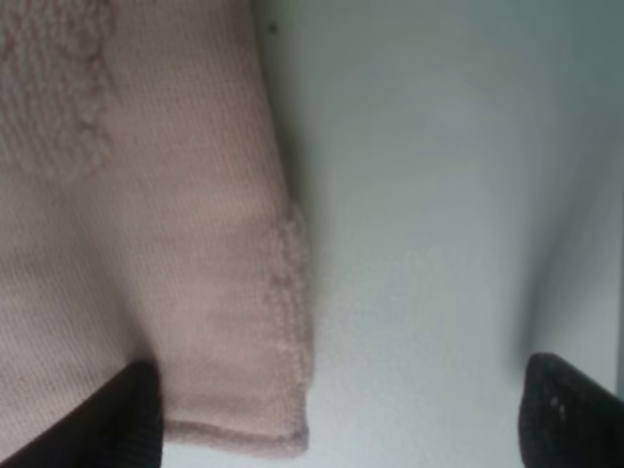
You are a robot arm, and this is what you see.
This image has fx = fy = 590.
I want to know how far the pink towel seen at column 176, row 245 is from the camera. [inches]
Roughly 4.3in
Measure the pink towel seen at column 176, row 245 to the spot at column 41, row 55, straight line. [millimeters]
Roughly 38mm
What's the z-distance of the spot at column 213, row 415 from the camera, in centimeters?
Roughly 12.5cm
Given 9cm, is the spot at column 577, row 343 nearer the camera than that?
No
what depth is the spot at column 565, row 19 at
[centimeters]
Roughly 10.2cm
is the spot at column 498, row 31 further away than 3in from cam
Yes
